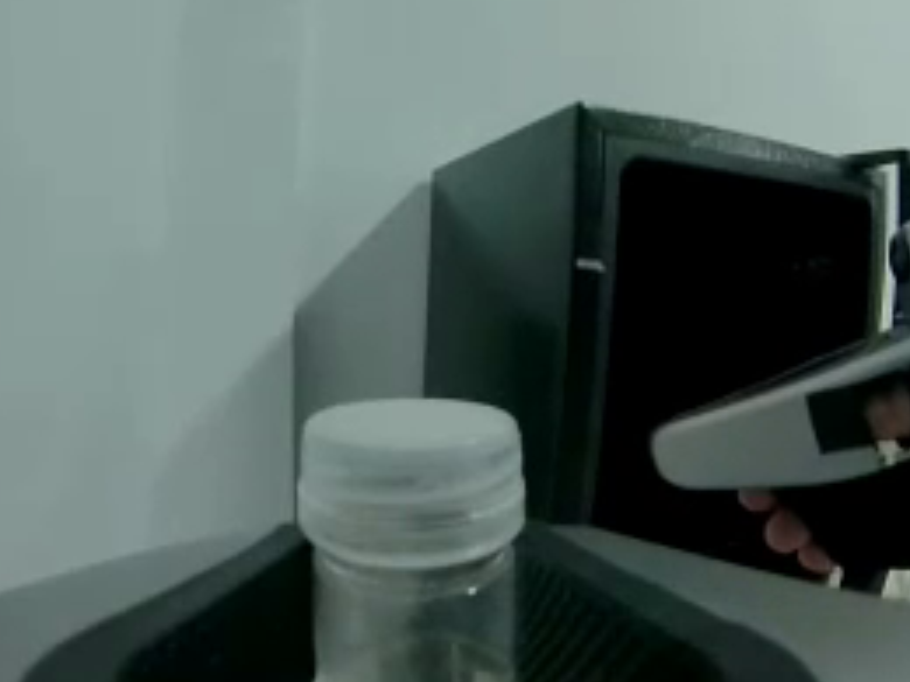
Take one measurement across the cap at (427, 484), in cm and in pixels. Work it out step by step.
Physical size ≈ 3.9 cm
Edges: (299, 484), (523, 484)
Size in the image = 523 - 299 = 224 px
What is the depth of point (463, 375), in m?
0.534
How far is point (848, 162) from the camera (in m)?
0.401
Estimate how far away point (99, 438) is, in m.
0.527
